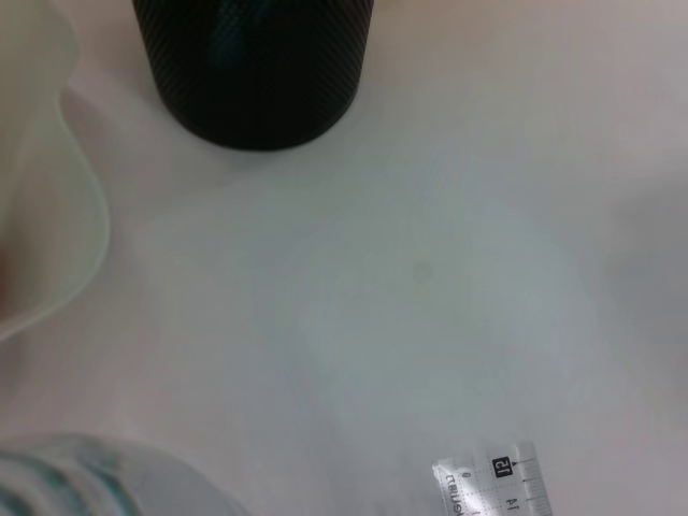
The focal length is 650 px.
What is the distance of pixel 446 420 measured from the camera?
21.0cm

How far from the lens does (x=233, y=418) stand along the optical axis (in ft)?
0.672

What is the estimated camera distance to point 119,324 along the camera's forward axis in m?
0.213

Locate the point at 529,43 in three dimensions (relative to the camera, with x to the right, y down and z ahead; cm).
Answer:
(7.9, -9.0, 27.2)

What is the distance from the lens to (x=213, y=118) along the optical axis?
229 mm

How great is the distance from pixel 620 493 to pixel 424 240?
10.2 centimetres

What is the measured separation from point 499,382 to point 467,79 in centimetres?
12.2

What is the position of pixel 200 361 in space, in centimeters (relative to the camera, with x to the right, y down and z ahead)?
(-4.4, 3.3, 21.1)

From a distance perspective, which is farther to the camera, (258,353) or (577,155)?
(577,155)

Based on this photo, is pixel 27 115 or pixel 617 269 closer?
pixel 27 115

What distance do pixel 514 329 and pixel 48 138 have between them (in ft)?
0.517

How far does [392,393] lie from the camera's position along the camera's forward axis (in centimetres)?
21.2

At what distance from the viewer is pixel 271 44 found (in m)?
0.196

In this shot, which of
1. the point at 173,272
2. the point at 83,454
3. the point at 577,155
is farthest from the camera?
the point at 577,155

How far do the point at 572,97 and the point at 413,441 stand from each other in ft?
0.498

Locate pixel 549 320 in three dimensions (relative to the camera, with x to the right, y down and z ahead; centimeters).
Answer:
(7.3, 2.1, 22.6)

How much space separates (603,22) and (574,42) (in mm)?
19

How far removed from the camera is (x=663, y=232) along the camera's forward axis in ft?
0.797

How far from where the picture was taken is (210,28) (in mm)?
191

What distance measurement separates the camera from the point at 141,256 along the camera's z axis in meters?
0.223

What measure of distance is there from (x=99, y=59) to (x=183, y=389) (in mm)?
132

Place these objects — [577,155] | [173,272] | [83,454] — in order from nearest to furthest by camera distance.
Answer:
[83,454]
[173,272]
[577,155]
